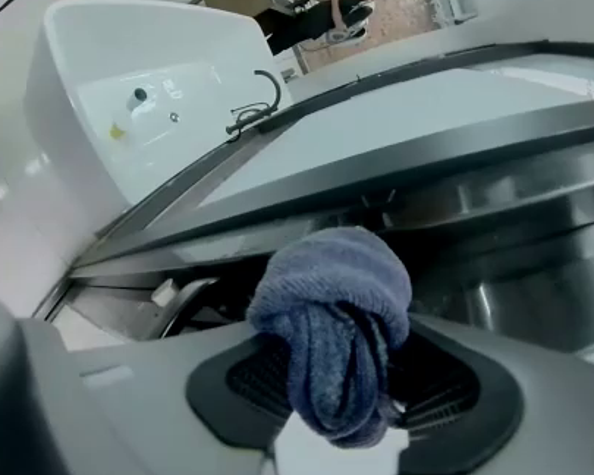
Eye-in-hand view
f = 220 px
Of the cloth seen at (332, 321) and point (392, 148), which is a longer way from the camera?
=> Point (392, 148)
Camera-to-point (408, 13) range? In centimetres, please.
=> ~202.2 cm
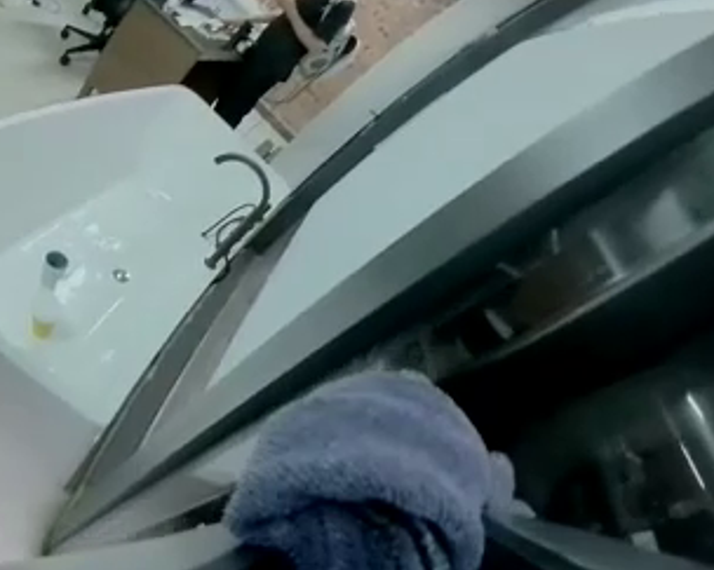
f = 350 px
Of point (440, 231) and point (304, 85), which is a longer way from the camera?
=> Point (304, 85)
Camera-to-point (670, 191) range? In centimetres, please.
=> ~9.7 cm
